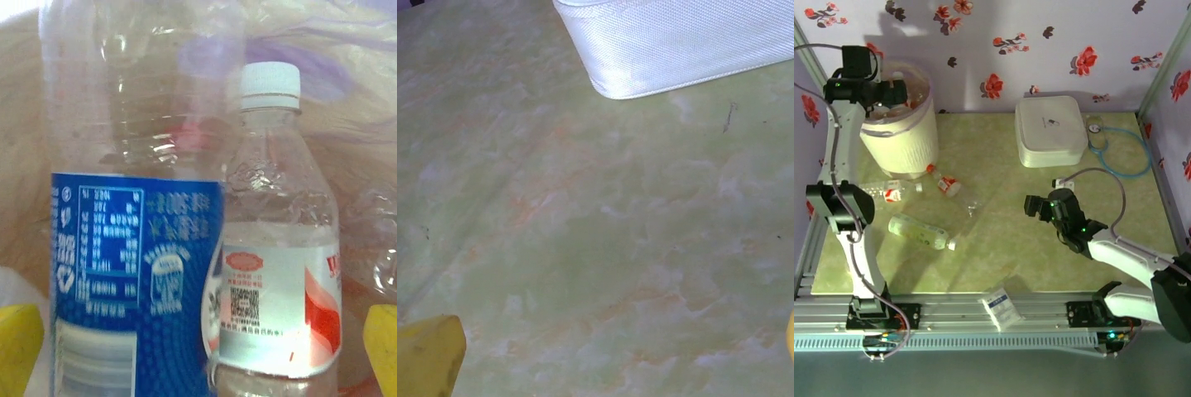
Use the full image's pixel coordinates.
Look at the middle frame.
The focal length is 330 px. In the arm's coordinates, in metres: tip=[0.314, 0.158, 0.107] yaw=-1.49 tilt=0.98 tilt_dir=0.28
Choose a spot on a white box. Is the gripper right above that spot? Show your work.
White box: pixel (707, 41)
Going straight down, the gripper lands at: (677, 353)
Offset right in the picture ≈ 0.046 m
Offset up in the picture ≈ 0.183 m
Picture right, in the arm's axes = (cos(yaw), sin(yaw)) = (cos(-1.49), sin(-1.49)) = (0.081, -0.997)
Picture up, in the arm's axes = (-sin(yaw), cos(yaw)) = (0.997, 0.081)
Move = offset right × picture right + offset up × picture up = 0.046 × (0.081, -0.997) + 0.183 × (0.997, 0.081) = (0.186, -0.031) m
Goal = tip + move = (0.314, 0.158) + (0.186, -0.031) = (0.500, 0.127) m
Distance to move = √(0.186² + (-0.031)²) = 0.189 m
Lined up (within 0.02 m)? 0.189 ≥ 0.02, so no
